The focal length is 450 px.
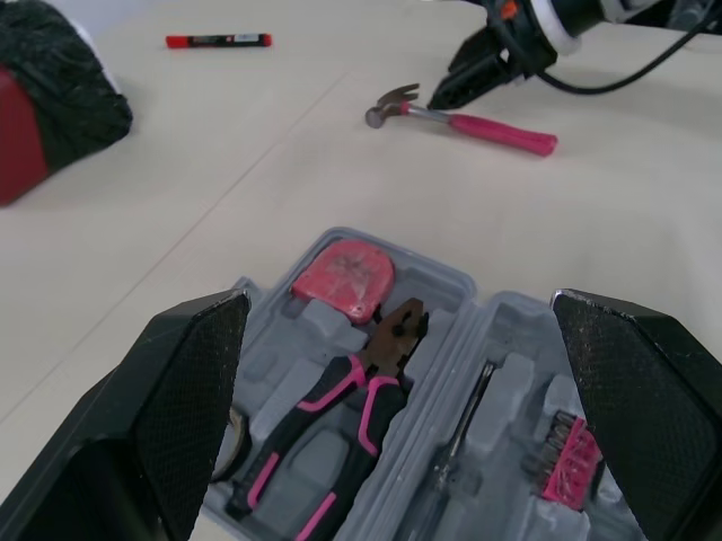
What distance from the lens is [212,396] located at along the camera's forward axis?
0.079 m

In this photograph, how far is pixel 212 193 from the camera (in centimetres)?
40.2

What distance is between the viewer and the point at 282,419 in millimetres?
241

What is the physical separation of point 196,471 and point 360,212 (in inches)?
12.32

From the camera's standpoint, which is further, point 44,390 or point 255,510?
point 44,390

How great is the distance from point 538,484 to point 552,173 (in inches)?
10.51

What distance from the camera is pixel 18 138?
1.282ft

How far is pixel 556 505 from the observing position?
0.688 ft

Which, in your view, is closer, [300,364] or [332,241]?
[300,364]

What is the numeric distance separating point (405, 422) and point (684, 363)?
18.6 cm

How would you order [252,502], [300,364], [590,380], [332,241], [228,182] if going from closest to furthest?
1. [590,380]
2. [252,502]
3. [300,364]
4. [332,241]
5. [228,182]

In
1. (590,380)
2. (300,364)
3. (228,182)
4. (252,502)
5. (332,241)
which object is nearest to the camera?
(590,380)

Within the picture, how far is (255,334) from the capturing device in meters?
0.282

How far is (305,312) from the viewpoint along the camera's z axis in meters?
0.287

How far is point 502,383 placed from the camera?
0.820ft

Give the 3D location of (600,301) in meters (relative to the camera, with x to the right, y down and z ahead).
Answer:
(0.046, 0.006, 0.086)

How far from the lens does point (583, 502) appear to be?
0.708 feet

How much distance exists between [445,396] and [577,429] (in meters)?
0.069

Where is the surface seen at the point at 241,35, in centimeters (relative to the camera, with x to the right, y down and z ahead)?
(-15.8, -30.4, 56.6)

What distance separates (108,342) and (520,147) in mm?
372

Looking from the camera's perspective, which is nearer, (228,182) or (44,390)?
(44,390)

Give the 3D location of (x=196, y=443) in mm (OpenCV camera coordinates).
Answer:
(-27, 28, 72)

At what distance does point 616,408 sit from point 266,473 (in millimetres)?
190
